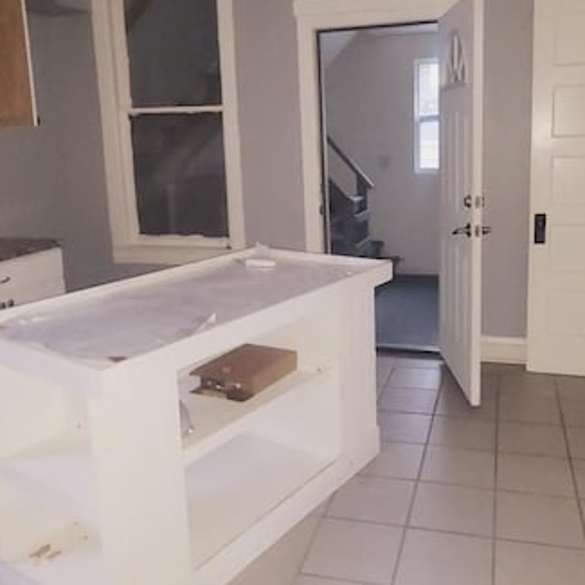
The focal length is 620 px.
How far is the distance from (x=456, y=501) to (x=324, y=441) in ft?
1.70

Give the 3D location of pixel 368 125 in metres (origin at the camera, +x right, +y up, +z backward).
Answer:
(0.72, 1.58, -5.68)

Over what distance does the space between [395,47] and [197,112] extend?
8.21 ft

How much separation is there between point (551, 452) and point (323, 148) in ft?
6.72

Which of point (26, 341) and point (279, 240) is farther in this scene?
point (279, 240)

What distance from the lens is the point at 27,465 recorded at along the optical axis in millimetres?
1782

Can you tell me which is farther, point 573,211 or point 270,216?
point 270,216

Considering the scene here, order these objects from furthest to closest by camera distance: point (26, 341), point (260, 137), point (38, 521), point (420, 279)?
point (420, 279)
point (260, 137)
point (38, 521)
point (26, 341)

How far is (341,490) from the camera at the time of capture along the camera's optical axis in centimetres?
237

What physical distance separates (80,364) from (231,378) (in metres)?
0.69

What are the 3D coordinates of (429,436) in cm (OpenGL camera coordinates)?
(60, -62, -273)

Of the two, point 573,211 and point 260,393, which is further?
point 573,211

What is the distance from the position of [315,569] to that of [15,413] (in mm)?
996

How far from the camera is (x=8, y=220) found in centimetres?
353

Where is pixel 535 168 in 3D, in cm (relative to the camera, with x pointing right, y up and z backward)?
(125, 64, -307)

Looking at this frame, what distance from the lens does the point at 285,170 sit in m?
3.66

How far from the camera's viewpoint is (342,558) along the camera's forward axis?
2.01 m

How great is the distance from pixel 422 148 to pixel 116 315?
14.0 feet

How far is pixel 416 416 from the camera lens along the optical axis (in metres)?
2.92

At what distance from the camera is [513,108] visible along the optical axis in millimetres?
3180

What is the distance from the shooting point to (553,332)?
3.26 metres

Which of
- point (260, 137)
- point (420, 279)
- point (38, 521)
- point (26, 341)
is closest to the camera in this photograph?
point (26, 341)

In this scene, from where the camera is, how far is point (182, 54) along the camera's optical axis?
13.0ft
